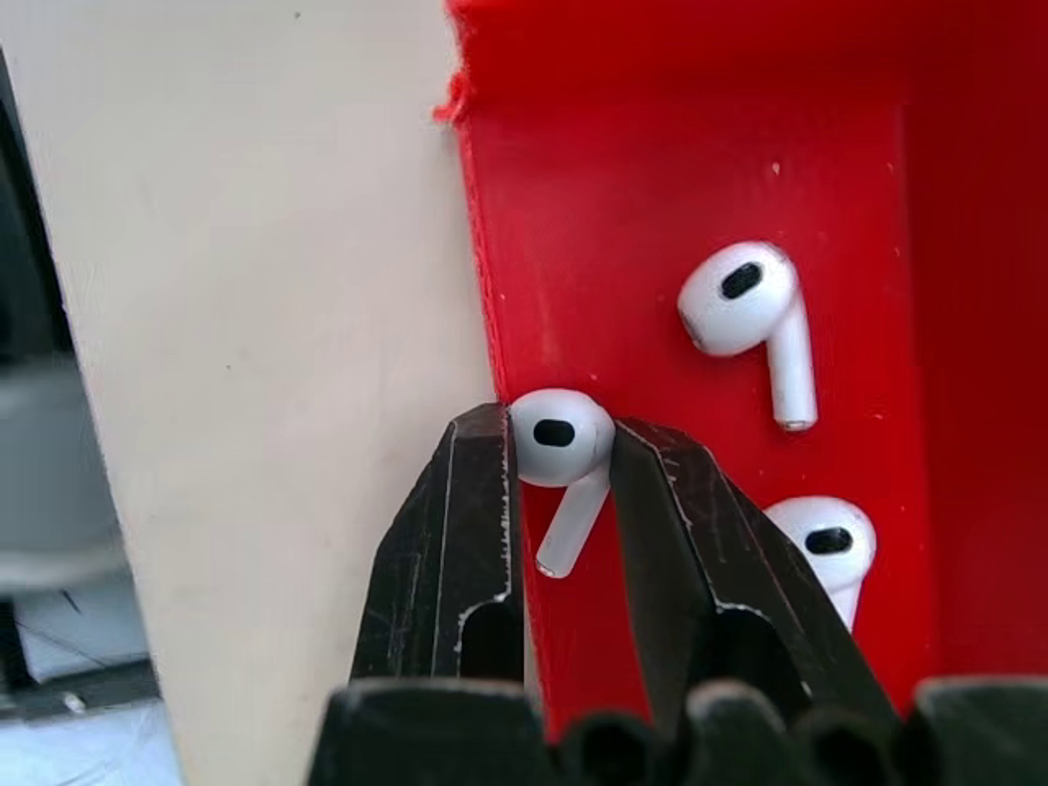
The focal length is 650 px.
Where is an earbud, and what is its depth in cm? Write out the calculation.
Position in the image: (740, 302)
Edges: (702, 351), (808, 328)
Apparent size = sqrt((808 - 702)**2 + (351 - 328)**2) = 108 px
Actual size ~ 1.7 cm
Distance from the camera = focal length * actual size / apparent size = 650 * 1.7 / 108 = 10.2 cm
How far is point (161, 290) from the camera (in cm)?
10.9
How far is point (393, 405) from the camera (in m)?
0.112
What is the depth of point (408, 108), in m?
0.105
